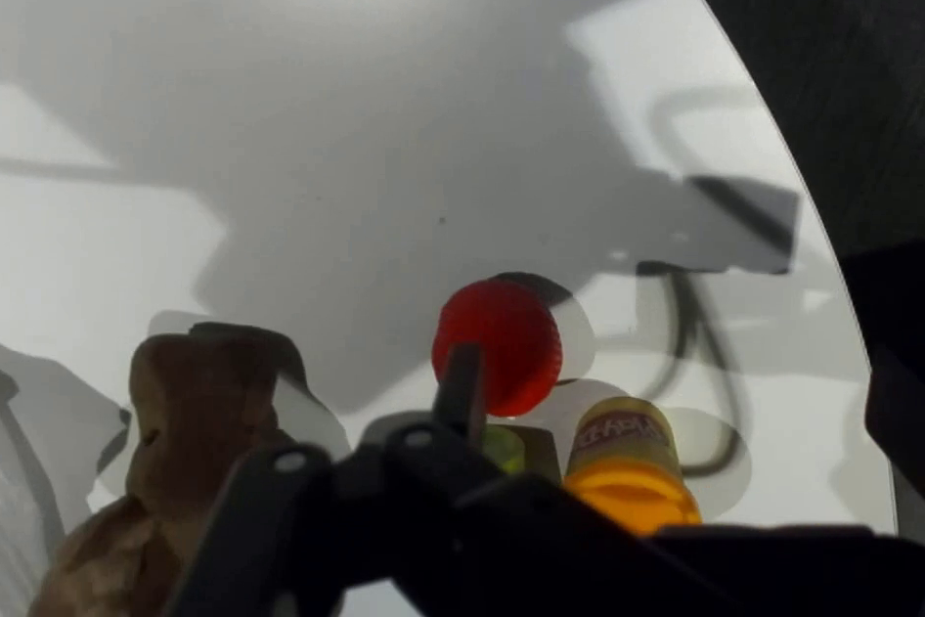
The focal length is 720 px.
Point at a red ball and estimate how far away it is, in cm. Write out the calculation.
Location: (496, 315)
Opposite edges: (444, 307), (556, 382)
Span in pixels = sqrt((556 - 444)^2 + (382 - 307)^2) = 135 px
Actual span: about 4.4 cm
Distance = focal length * actual span / span in pixels = 720 * 4.4 / 135 = 23.5 cm
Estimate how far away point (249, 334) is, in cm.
27.9
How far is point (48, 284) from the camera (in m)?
0.28
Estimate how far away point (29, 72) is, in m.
0.25
